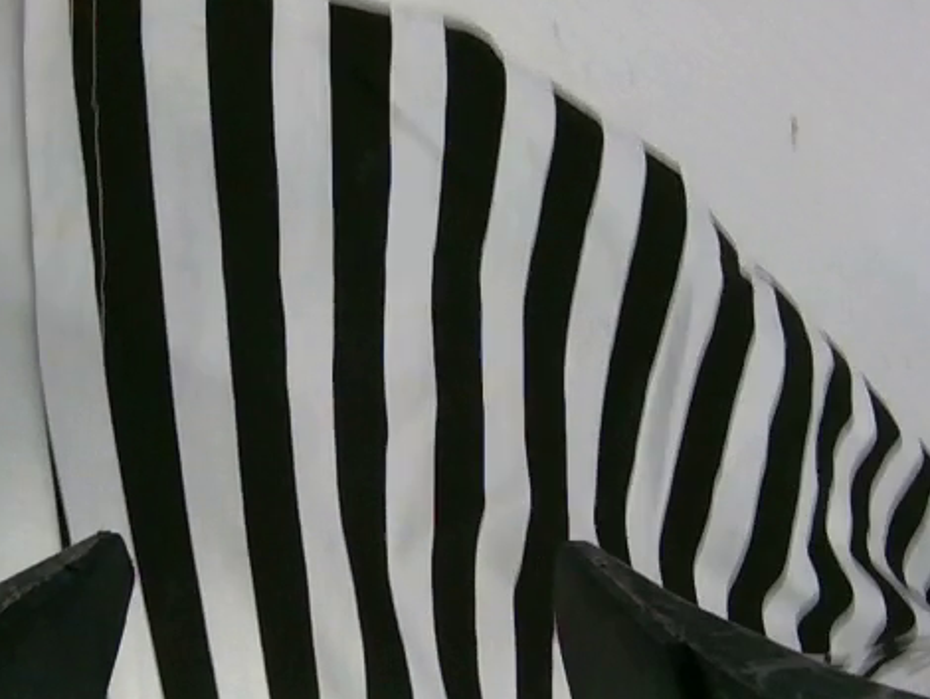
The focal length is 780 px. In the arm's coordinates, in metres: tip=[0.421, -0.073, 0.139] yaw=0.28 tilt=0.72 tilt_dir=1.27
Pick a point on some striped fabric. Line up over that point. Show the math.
Striped fabric: at (390, 327)
Going straight down, the gripper lands at: (190, 421)
Gap right in the image ≈ 0.072 m
Gap up in the image ≈ 0.027 m
Image right, in the arm's axes = (cos(yaw), sin(yaw)) = (cos(0.28), sin(0.28)) = (0.961, 0.276)
Image up, in the arm's axes = (-sin(yaw), cos(yaw)) = (-0.276, 0.961)
Move = gap right × image right + gap up × image up = 0.072 × (0.961, 0.276) + 0.027 × (-0.276, 0.961) = (0.062, 0.046) m
New position = tip + move = (0.421, -0.073) + (0.062, 0.046) = (0.483, -0.027) m
Length of the move = √(0.062² + 0.046²) = 0.077 m
Lined up before moving (within 0.02 m)? 0.077 ≥ 0.02, so no
